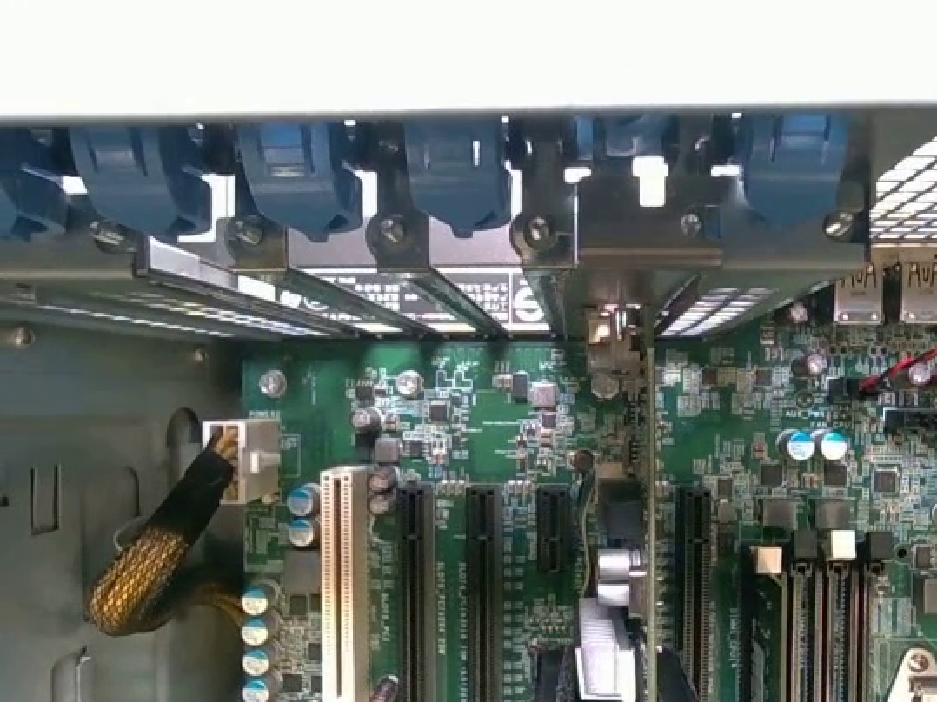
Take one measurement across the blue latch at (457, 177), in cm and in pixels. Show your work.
Actual size ≈ 1.2 cm
Edges: (410, 181), (505, 173)
Apparent size = √((505 − 410)² + (181 − 173)²) = 95 px
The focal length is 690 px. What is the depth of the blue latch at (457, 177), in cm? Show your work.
Depth = focal length × actual size / apparent size = 690 × 1.2 / 95 = 8.7 cm
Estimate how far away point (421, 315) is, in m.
0.160
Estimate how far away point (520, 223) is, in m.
0.094
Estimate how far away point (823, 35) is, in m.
0.051
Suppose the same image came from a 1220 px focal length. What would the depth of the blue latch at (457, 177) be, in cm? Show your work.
Depth = focal length × actual size / apparent size = 1220 × 1.2 / 95 = 15.4 cm
